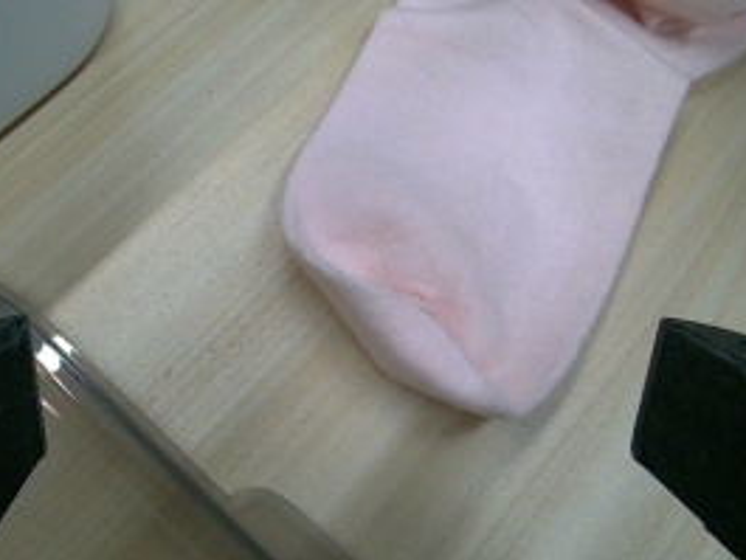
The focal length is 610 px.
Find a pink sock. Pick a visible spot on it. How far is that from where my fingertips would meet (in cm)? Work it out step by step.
Where the fingertips would meet: pixel (349, 348), depth ≈ 11.2 cm
Pink sock: pixel (477, 164), depth ≈ 15.5 cm
Forward = object depth - fingertip depth = 15.5 - 11.2 = 4.3 cm
Right of the fingertips ≈ 3.6 cm
Down from the fingertips ≈ -4.6 cm
Straight-line distance = √(forward² + right² + down²) = √(4.3² + 3.6² + (-4.6)²) = 7.3 cm
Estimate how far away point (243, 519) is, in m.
0.127
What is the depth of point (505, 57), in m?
0.166
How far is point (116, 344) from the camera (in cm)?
13.8
